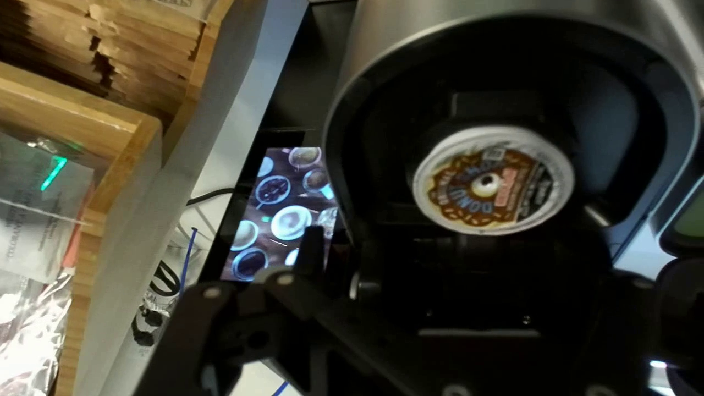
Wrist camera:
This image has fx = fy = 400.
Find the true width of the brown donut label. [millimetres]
approx. 39 millimeters
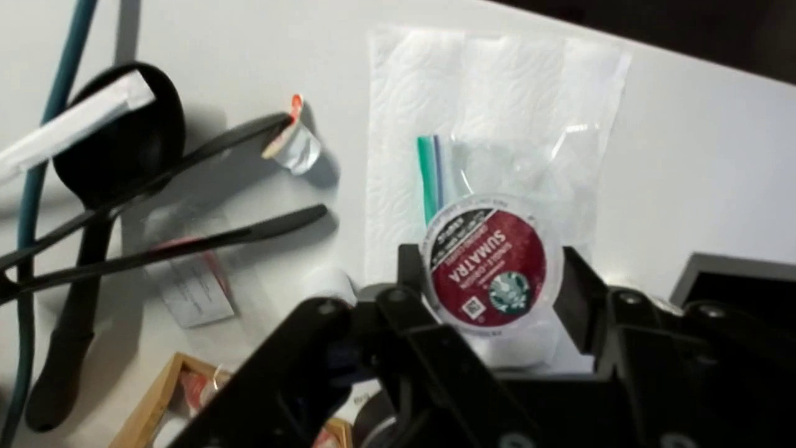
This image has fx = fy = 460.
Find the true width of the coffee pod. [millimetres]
approx. 47 millimeters
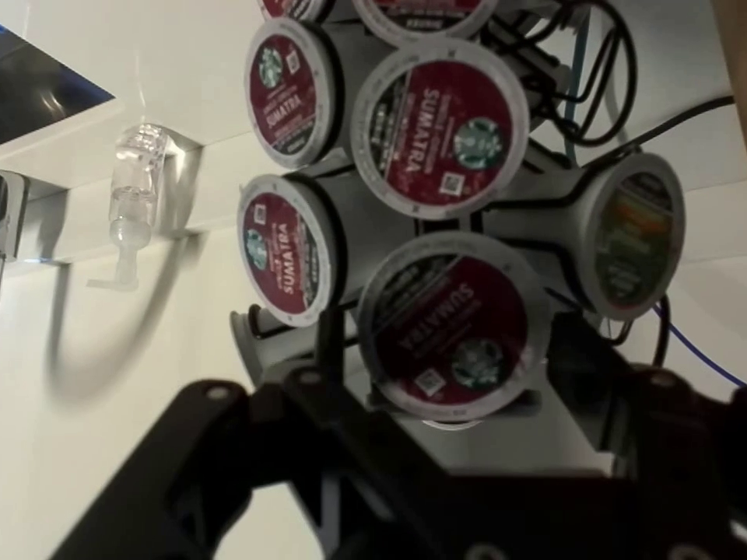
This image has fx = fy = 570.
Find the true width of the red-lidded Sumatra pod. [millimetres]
approx. 49 millimeters
